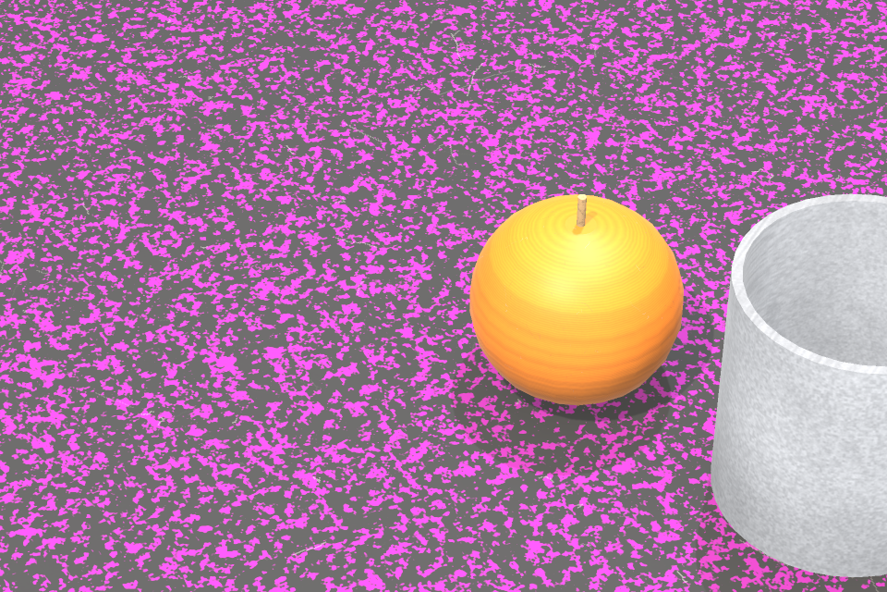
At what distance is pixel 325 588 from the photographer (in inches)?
31.78

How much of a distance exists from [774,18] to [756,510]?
25.4 cm

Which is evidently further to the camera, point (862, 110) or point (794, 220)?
point (862, 110)

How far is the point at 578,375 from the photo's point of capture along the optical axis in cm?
83.3

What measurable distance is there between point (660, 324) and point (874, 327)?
0.063 metres

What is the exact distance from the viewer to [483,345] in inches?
33.41

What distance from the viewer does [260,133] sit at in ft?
3.148

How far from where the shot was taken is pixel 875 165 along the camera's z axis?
3.121 feet

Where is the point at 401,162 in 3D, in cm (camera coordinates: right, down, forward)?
(-1.4, -4.3, 94.9)

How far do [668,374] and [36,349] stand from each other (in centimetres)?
19.0

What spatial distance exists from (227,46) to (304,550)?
0.239 metres

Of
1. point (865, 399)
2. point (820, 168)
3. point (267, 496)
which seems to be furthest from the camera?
point (820, 168)

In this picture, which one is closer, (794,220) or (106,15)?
(794,220)

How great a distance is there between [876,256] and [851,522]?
3.13 inches

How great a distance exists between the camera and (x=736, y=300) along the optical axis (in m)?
0.784

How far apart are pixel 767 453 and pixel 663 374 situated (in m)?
0.084

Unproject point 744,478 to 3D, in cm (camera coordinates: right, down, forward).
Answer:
(8.4, 5.1, 81.1)

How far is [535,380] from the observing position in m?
0.839

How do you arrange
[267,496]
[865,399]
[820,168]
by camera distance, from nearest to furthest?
[865,399]
[267,496]
[820,168]

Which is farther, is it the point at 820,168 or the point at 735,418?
the point at 820,168

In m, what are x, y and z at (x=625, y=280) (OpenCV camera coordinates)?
(0.052, -0.004, 0.828)

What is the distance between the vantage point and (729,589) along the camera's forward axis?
80.9 cm

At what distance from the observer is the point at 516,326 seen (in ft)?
2.728
